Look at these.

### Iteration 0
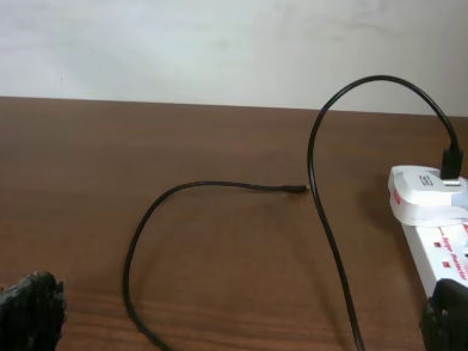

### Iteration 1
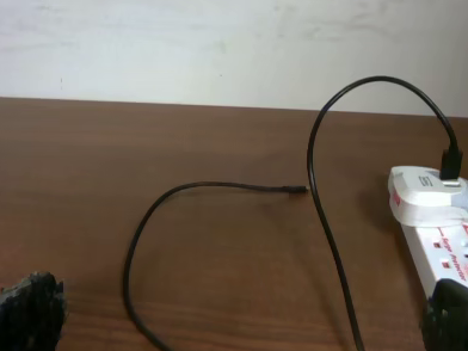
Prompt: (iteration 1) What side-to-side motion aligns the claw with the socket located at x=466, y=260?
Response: Right 0.170 meters.

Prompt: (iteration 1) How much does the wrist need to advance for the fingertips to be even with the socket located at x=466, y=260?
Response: 0.168 meters.

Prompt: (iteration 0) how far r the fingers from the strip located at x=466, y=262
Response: 0.271 meters.

